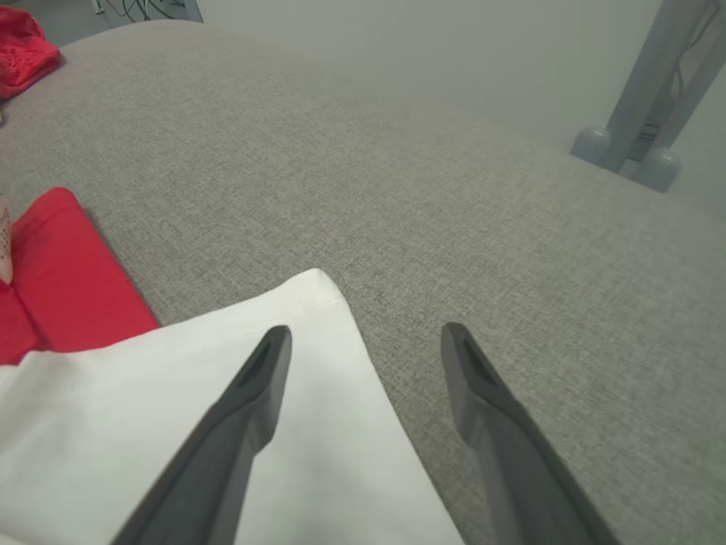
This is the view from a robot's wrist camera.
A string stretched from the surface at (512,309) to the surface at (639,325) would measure 1.8 inches.
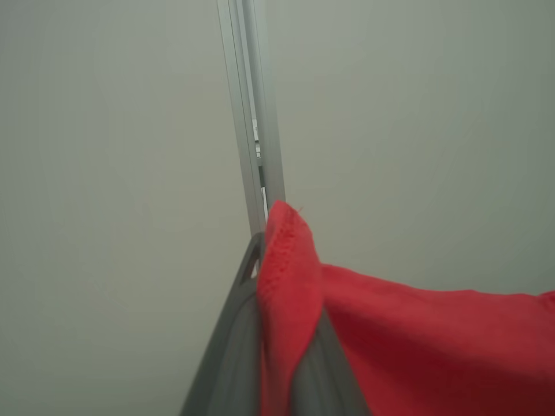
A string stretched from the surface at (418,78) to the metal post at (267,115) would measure 12.6 inches.
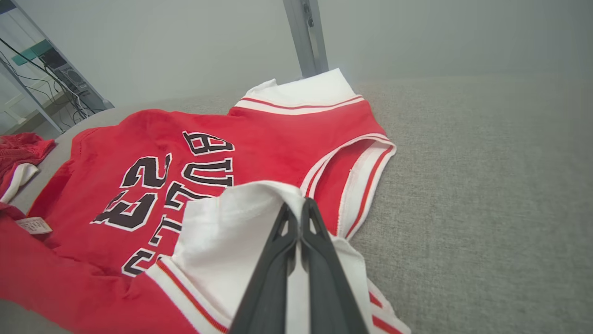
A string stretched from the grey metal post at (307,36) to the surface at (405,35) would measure 8.3 inches.
